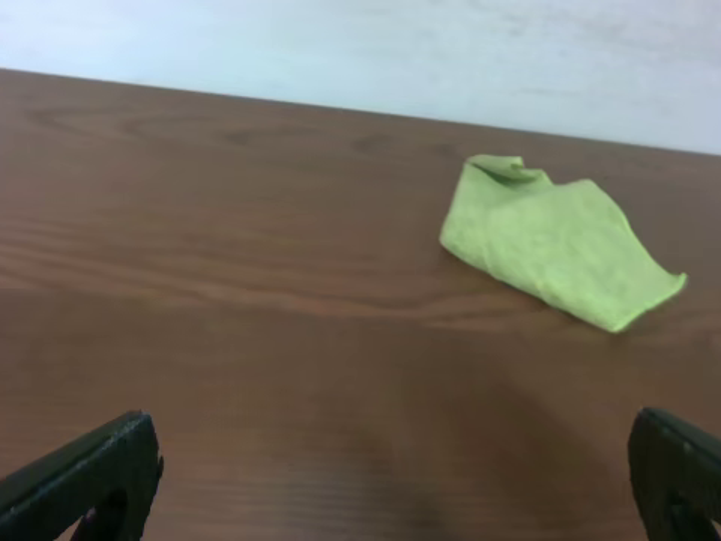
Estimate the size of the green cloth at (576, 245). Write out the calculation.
True size ≈ 20.6 cm
Endpoints: (457, 187), (674, 293)
Size in pixels = sqrt((674 - 457)^2 + (293 - 187)^2) = 242 px
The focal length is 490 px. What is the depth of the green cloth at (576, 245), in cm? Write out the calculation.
Distance from the camera = focal length * true size / size in pixels = 490 * 20.6 / 242 = 41.7 cm
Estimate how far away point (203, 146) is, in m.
0.49
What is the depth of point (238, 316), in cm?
32.8
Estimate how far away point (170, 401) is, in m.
0.27
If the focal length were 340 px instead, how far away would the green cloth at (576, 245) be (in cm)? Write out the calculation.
Distance from the camera = focal length * true size / size in pixels = 340 * 20.6 / 242 = 28.9 cm
